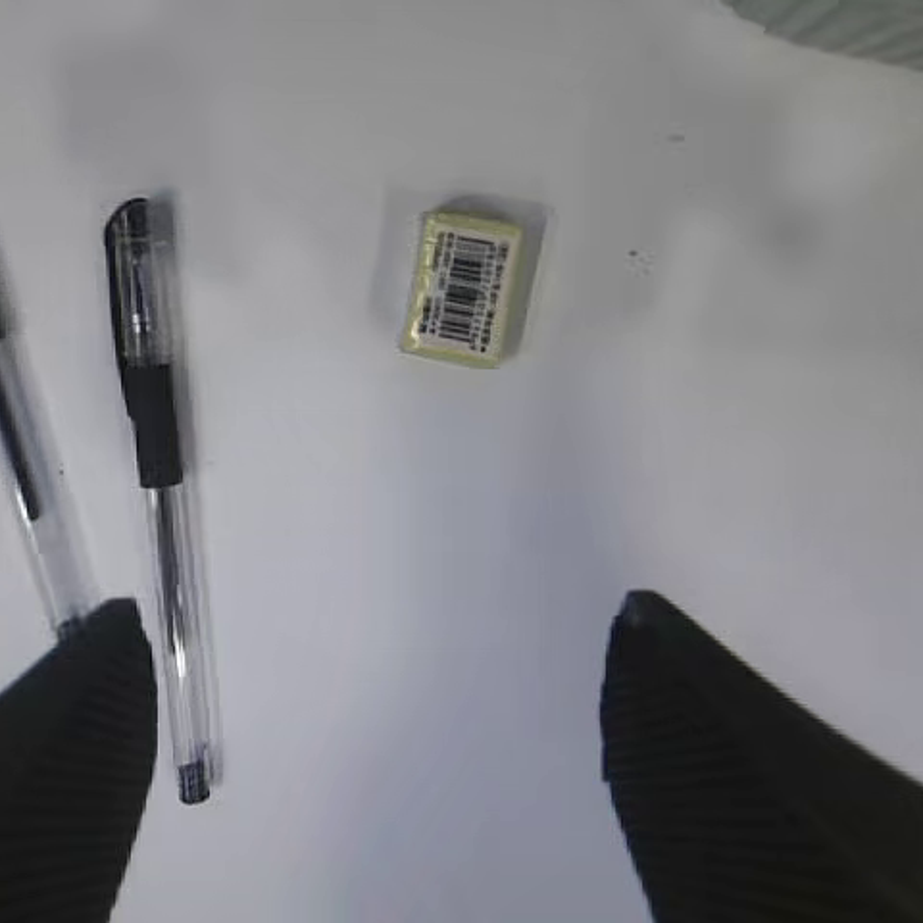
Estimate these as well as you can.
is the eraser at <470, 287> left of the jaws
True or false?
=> False
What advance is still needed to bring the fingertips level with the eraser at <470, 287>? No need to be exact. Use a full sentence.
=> The forward offset of the eraser at <470, 287> from the gripper's fingertips along the gripper's pointing direction is 4 inches.
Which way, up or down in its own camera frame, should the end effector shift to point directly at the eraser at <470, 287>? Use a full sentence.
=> For pointing at the eraser at <470, 287>, the required shift in the wrist image is up.
